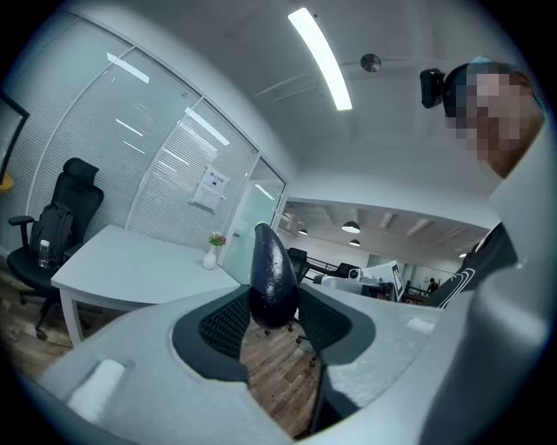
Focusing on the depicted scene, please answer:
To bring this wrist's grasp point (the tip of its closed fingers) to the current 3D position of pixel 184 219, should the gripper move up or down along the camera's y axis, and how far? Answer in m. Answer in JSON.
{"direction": "up", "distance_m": 0.074}

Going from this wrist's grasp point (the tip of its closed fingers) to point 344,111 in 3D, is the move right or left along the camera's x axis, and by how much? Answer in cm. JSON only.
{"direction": "right", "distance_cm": 121.8}

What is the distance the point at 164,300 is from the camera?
399 mm

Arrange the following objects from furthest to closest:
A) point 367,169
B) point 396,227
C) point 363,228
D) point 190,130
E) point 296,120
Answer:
point 363,228 → point 396,227 → point 296,120 → point 367,169 → point 190,130

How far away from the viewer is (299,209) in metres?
6.125

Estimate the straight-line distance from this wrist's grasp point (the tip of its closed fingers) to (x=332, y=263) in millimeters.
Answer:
6735

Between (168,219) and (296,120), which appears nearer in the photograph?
(168,219)

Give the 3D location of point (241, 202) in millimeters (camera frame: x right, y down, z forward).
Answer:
(-554, -278, 1938)

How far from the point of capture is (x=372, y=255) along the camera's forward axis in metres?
5.591

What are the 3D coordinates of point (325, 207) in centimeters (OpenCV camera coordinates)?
(208.2, -62.1, 562.1)

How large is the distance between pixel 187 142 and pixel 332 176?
2383 millimetres

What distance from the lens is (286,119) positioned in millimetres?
2374

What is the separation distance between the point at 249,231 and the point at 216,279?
1334mm

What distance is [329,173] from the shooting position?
2431mm

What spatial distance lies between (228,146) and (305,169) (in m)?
1.801

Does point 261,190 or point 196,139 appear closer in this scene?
point 196,139

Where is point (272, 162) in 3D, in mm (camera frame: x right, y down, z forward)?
(-96, -1066, 2275)

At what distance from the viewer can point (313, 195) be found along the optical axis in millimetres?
2450

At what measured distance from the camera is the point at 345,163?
2302 millimetres

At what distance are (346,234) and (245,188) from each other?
5728 mm

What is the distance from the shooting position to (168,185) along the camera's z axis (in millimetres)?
1111

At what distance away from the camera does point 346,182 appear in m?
2.148

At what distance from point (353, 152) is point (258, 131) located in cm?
190.6

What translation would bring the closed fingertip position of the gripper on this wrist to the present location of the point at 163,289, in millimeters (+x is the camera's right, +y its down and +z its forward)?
(-544, 268, 345)

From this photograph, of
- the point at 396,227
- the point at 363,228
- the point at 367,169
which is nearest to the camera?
the point at 367,169

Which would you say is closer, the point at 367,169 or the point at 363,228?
the point at 367,169

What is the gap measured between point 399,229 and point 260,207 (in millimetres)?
6548
